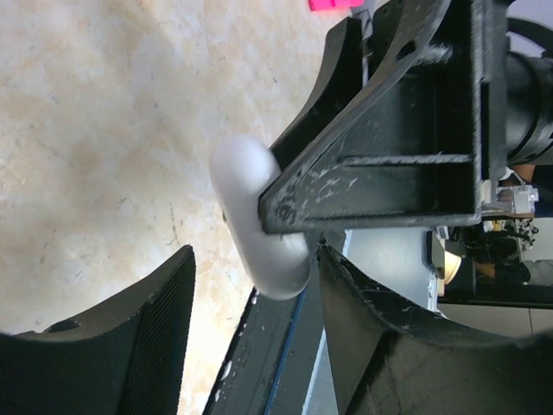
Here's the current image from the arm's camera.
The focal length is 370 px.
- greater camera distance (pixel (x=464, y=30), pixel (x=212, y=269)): pixel (x=212, y=269)
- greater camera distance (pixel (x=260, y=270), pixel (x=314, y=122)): pixel (x=314, y=122)
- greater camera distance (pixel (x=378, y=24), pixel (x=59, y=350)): pixel (x=378, y=24)
